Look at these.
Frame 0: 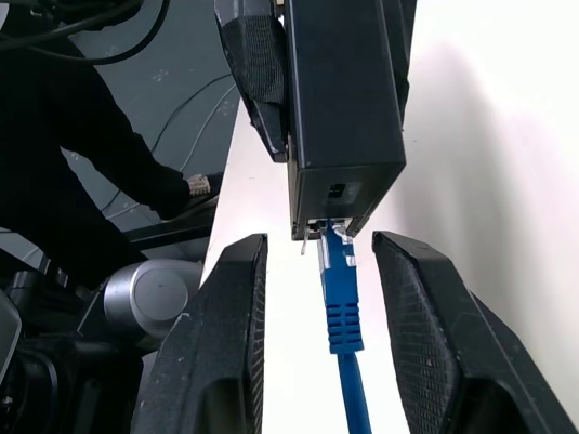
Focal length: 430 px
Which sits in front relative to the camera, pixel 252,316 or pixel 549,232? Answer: pixel 252,316
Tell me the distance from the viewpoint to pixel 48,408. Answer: 33.1cm
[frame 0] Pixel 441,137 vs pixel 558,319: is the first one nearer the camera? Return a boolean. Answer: false
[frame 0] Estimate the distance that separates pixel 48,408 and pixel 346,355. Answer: 32.6cm
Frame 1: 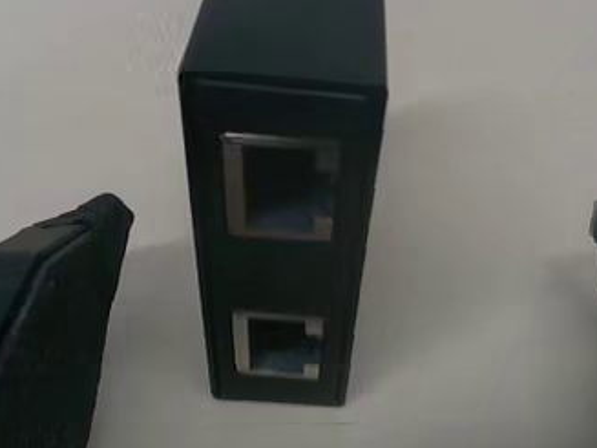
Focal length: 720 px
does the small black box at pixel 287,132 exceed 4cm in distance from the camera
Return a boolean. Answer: true
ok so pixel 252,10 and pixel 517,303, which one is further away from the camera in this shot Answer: pixel 517,303
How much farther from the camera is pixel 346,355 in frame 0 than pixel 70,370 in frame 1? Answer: 2.3cm
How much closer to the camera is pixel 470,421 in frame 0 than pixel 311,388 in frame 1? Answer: 3.2cm
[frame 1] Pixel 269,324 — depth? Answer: 8.6cm
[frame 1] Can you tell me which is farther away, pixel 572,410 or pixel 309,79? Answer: pixel 572,410
